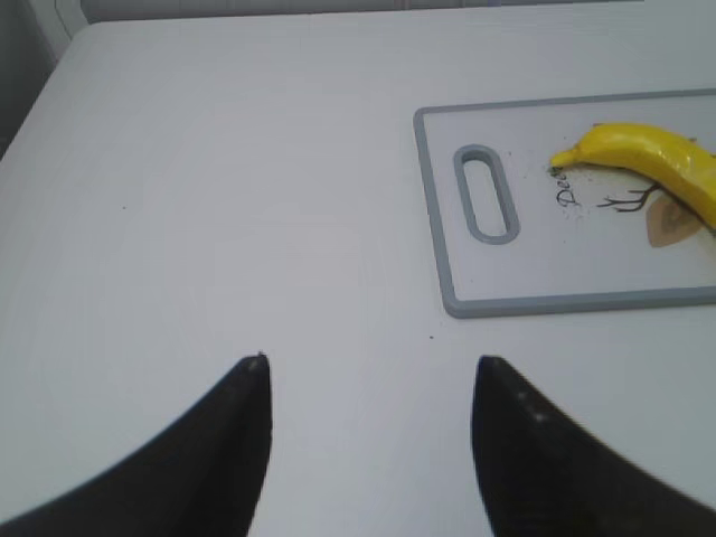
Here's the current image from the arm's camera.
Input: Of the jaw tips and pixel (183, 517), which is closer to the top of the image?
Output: The jaw tips
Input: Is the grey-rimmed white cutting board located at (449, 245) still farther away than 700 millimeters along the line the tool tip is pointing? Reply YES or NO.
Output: NO
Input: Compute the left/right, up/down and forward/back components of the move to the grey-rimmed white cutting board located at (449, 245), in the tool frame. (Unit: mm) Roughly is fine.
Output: Right 63 millimeters, down 70 millimeters, forward 295 millimeters
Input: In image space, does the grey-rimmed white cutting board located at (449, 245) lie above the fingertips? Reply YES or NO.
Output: YES
